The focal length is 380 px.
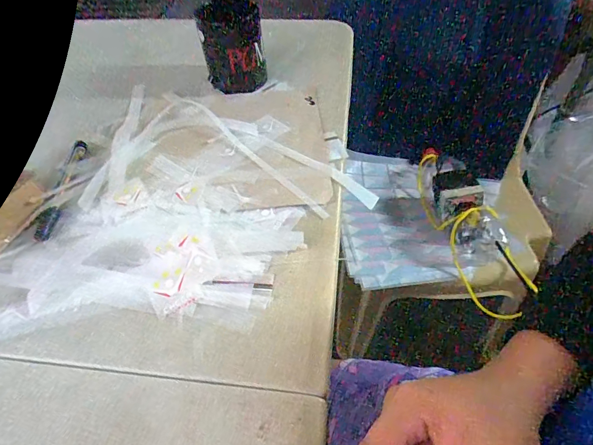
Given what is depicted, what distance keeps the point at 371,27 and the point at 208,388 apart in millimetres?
563

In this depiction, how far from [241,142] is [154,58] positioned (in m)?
0.291

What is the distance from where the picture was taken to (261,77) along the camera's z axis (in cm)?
52.5

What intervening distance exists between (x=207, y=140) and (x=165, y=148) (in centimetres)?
5.1

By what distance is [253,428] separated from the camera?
0.263 meters

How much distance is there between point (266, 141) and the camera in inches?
17.76

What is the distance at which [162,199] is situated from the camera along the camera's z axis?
40.3 centimetres

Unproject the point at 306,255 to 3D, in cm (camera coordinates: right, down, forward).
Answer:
(1.0, 3.0, 35.2)

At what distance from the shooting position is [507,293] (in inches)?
28.09

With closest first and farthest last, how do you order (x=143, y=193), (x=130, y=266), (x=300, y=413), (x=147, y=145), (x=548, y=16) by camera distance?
(x=300, y=413) → (x=130, y=266) → (x=143, y=193) → (x=147, y=145) → (x=548, y=16)

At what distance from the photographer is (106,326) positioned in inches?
12.62

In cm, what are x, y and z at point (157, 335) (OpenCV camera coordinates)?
(-11.3, 9.3, 31.1)

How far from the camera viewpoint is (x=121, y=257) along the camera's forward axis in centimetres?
35.6

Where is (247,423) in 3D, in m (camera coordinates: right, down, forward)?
(-0.034, 0.140, 0.265)

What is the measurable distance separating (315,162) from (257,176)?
0.218 ft

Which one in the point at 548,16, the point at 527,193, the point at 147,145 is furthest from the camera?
the point at 527,193

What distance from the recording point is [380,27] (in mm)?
589

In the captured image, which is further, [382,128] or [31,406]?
[382,128]

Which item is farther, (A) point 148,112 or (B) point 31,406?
(A) point 148,112

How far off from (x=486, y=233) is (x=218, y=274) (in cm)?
50.9

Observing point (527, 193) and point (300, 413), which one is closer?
point (300, 413)

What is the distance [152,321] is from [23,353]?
0.105 meters

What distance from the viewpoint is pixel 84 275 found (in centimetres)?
34.9
